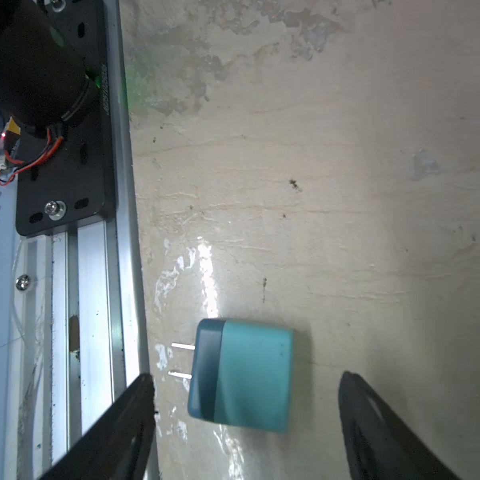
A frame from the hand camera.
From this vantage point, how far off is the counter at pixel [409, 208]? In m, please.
0.146
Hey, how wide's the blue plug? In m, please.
0.045
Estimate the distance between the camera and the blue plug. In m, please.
0.120
